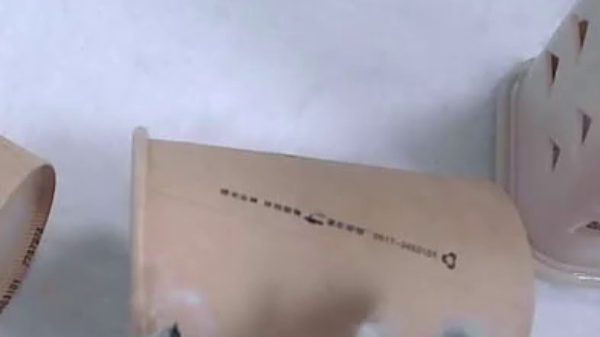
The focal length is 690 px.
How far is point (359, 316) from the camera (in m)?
0.14
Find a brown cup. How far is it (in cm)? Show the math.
Location: (327, 252)
Edges: (133, 282), (533, 282)
Size in the image = 533 − 133 = 400 px
Physical size ≈ 8.3 cm
Depth = focal length × physical size / size in the image = 690 × 8.3 / 400 = 14.3 cm
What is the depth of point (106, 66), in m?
0.22
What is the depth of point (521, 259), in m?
0.14
